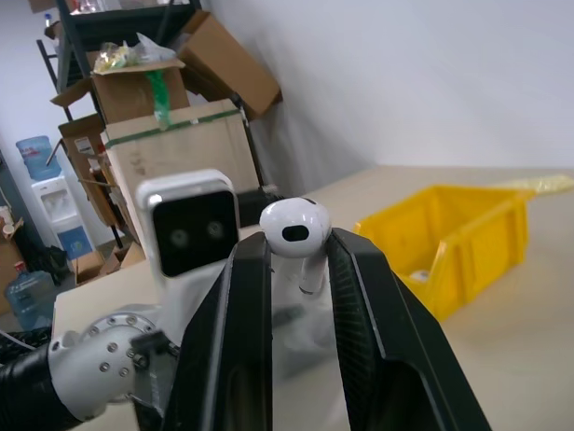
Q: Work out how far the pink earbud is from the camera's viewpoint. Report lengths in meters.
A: Can't see any pink earbud.
